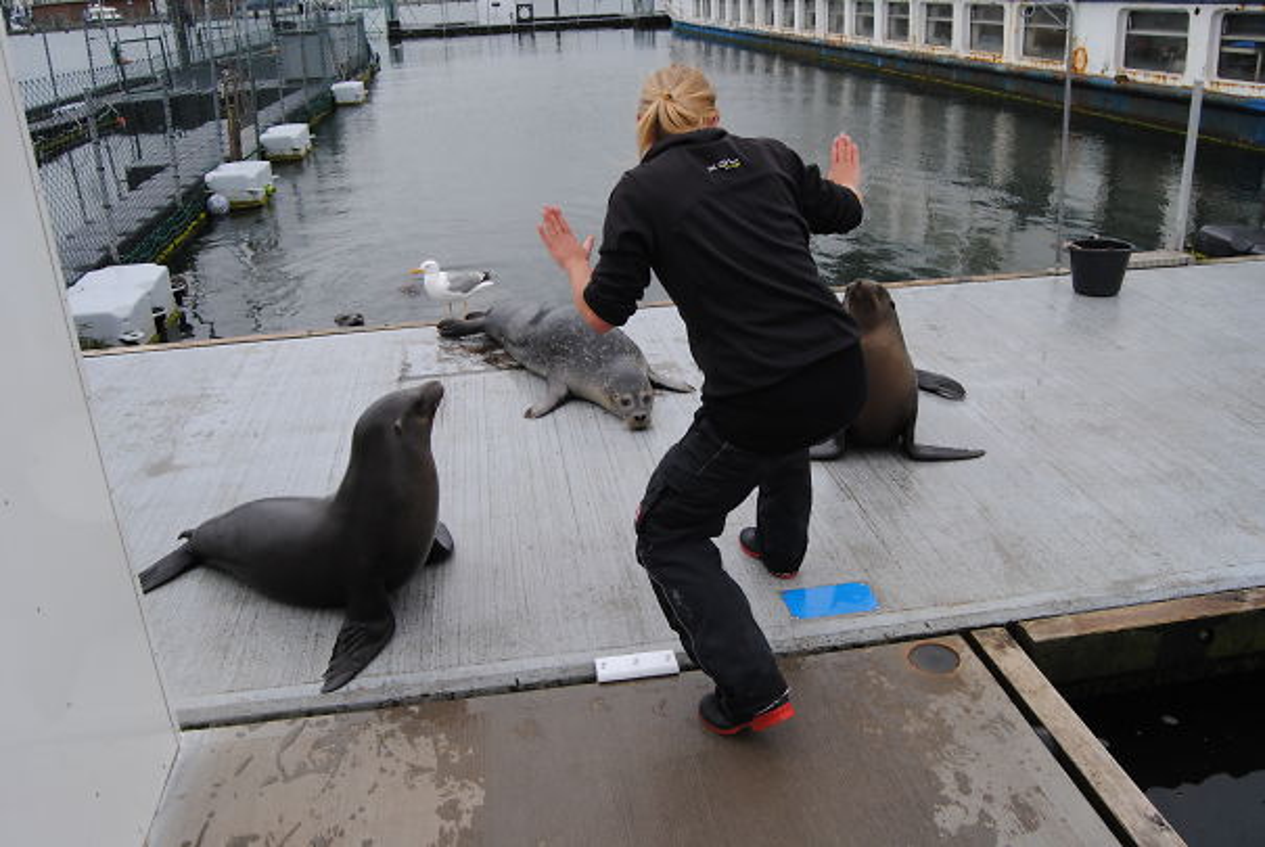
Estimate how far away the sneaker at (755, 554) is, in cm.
299.6
